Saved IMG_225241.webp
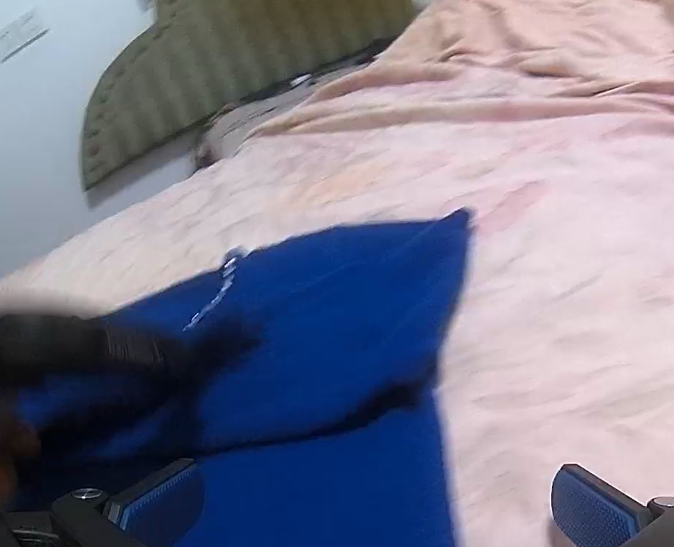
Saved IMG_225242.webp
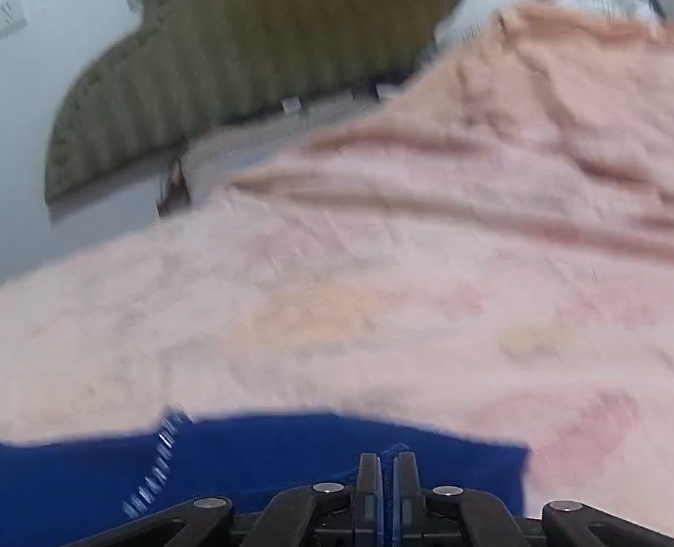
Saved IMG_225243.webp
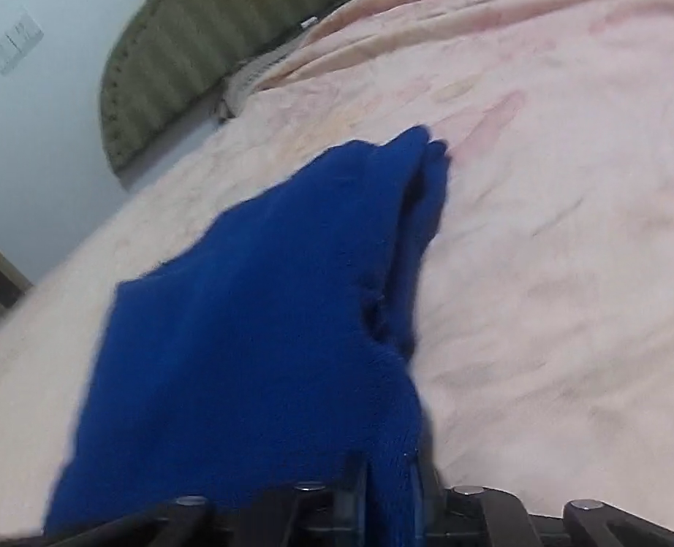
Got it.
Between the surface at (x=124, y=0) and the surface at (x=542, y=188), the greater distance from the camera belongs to the surface at (x=124, y=0).
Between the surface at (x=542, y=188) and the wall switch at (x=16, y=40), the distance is 1615 mm.
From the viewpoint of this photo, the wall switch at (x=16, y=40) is 1277 mm away.
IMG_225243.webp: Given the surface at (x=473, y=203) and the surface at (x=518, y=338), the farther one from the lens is the surface at (x=473, y=203).
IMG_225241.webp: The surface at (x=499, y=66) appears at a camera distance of 563 mm.
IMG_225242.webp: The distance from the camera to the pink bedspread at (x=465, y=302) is 311 mm.
